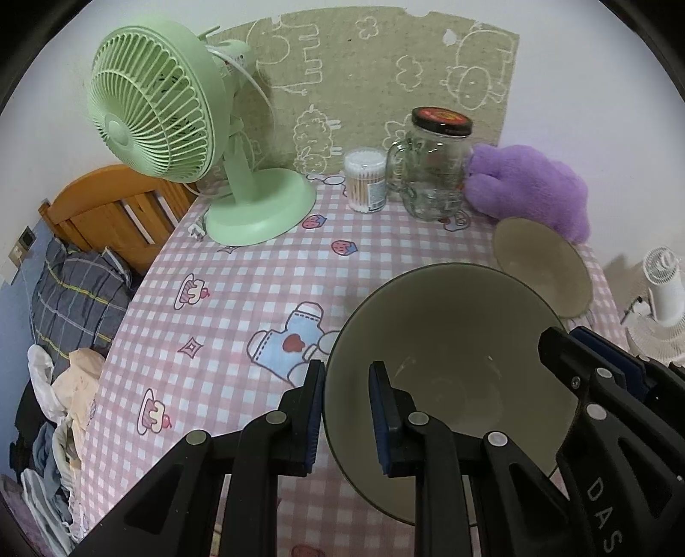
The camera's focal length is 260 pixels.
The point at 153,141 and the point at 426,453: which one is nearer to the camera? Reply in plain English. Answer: Between the point at 153,141 and the point at 426,453, the lens is nearest to the point at 426,453.
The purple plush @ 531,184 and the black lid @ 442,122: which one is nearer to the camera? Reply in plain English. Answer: Between the purple plush @ 531,184 and the black lid @ 442,122, the lens is nearest to the black lid.
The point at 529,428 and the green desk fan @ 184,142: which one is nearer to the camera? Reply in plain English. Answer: Between the point at 529,428 and the green desk fan @ 184,142, the lens is nearest to the point at 529,428.
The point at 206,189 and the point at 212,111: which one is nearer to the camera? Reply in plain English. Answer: Between the point at 206,189 and the point at 212,111, the lens is nearest to the point at 212,111.
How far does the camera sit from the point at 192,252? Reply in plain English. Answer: The point at 192,252 is at a depth of 33 cm.
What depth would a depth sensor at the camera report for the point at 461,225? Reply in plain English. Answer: The distance from the camera to the point at 461,225 is 32 cm.
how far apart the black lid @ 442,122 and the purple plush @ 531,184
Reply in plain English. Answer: A string stretched from the black lid @ 442,122 to the purple plush @ 531,184 would measure 16 cm.
